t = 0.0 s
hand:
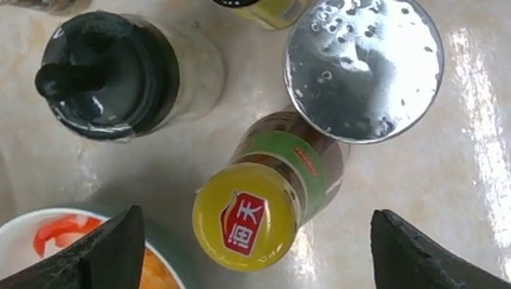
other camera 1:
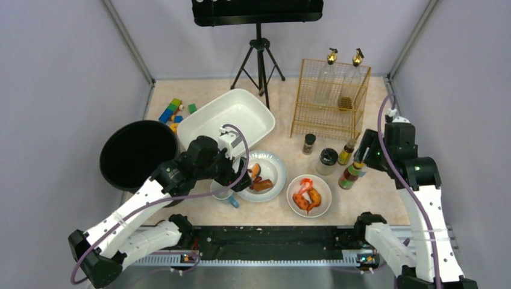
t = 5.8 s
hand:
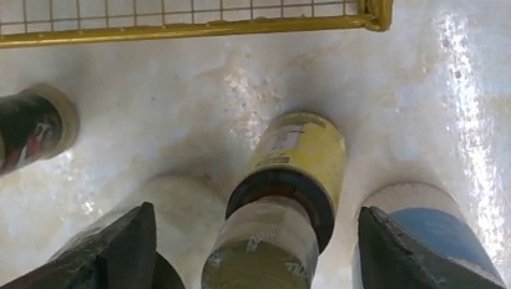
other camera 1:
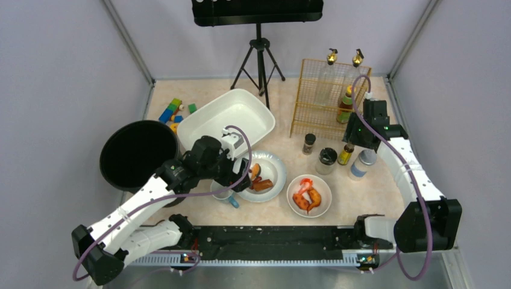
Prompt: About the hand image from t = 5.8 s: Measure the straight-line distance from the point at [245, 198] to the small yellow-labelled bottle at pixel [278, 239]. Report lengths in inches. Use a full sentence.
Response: The distance separating the point at [245, 198] and the small yellow-labelled bottle at pixel [278, 239] is roughly 1.7 inches.

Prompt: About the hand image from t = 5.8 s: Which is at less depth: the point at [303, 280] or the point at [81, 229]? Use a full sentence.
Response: Between the point at [303, 280] and the point at [81, 229], the one that comes first in depth is the point at [303, 280].

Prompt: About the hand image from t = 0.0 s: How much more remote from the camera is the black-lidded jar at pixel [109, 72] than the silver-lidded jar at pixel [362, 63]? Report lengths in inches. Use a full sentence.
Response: From the viewpoint, the black-lidded jar at pixel [109, 72] is farther than the silver-lidded jar at pixel [362, 63] by approximately 2.3 inches.

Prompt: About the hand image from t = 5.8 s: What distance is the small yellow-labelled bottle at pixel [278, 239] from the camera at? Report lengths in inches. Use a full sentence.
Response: From the lens, the small yellow-labelled bottle at pixel [278, 239] is about 5.3 inches away.

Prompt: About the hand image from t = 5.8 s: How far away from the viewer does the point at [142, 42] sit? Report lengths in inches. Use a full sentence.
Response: The camera is separated from the point at [142, 42] by 11.2 inches.

